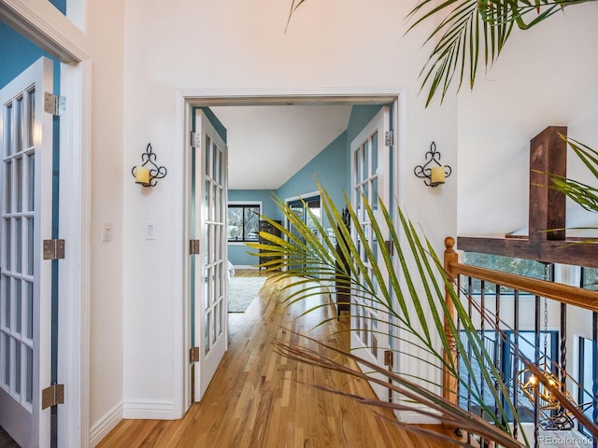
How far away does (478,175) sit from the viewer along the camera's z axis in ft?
12.8

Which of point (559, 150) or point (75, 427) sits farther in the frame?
point (559, 150)

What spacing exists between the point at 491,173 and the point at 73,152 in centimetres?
433

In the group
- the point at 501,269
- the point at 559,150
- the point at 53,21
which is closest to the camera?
the point at 53,21

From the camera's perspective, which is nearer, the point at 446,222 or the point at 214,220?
the point at 446,222

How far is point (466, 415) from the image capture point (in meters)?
0.62

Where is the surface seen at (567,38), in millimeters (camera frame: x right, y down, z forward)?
(2156, -1489, 2391)

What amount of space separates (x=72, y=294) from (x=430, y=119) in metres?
2.16

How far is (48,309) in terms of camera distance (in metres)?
1.44

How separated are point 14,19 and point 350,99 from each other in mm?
1601

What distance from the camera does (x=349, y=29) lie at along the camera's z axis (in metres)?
1.78

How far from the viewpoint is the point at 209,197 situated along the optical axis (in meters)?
2.28

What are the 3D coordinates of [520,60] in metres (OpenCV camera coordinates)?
(1.91, -1.41, 2.56)

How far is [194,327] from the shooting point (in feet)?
6.29

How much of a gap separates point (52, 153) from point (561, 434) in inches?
250

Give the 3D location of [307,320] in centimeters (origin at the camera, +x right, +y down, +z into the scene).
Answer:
(11, 117, 361)

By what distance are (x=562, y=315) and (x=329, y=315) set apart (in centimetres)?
297

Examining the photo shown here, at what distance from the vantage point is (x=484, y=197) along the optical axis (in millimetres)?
4238

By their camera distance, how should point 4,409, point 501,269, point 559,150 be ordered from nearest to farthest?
point 4,409, point 559,150, point 501,269

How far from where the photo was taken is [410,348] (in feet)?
5.79

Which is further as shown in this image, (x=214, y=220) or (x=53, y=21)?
(x=214, y=220)

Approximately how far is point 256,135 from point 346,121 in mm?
1434

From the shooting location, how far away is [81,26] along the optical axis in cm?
153
